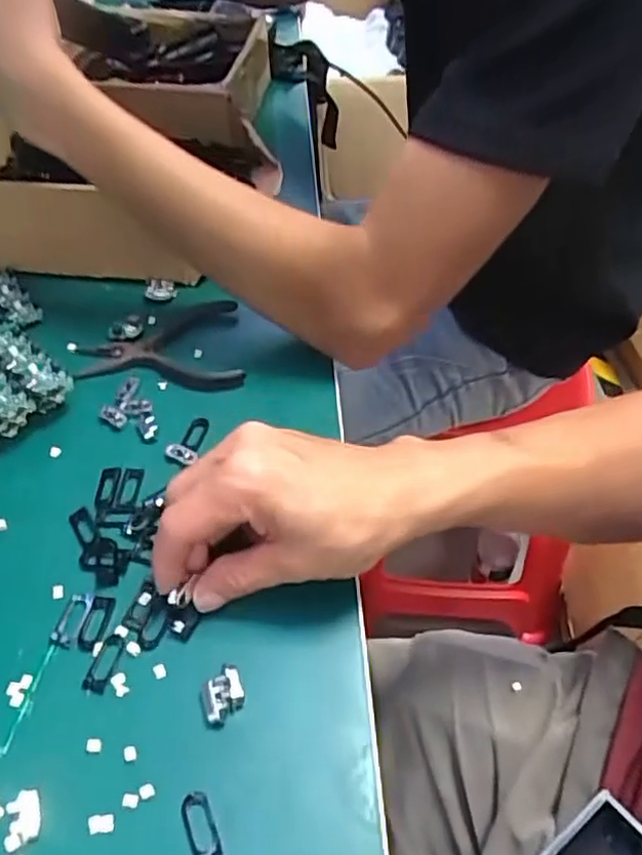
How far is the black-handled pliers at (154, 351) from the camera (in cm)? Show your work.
Edge pixels: (75, 379), (237, 305)
Real size across the view ≈ 12.8 cm
Size in the image = √((237 − 75)² + (379 − 305)²) = 178 px
Focal length ≈ 660 px
Distance from the camera = focal length × real size ÷ size in the image = 660 × 12.8 ÷ 178 = 47.5 cm
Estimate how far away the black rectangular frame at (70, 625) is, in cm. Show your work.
Edge pixels: (84, 594), (59, 647)
Real size across the view ≈ 3.0 cm
Size in the image = √((84 − 59)² + (647 − 594)²) = 59 px
Distance from the camera = focal length × real size ÷ size in the image = 660 × 3.0 ÷ 59 = 33.6 cm
